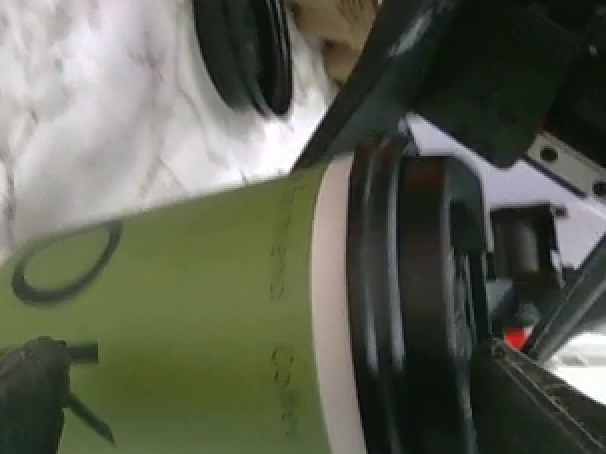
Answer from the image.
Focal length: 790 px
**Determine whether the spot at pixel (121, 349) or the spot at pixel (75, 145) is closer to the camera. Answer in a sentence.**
The spot at pixel (121, 349) sits closer.

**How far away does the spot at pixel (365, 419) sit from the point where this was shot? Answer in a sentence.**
The depth is 136 millimeters.

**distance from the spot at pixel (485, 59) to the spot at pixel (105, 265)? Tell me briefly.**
roughly 143 millimeters

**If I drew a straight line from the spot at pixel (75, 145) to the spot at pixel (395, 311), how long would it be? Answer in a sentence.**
I'd say 146 millimeters.

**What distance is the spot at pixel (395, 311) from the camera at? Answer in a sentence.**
It's roughly 137 millimeters from the lens.

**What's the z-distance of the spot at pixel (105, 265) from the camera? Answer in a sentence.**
I'd say 167 millimeters.

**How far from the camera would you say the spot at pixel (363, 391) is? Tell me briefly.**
Looks like 136 millimeters.

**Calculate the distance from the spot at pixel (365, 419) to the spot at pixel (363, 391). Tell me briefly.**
5 millimeters or so.

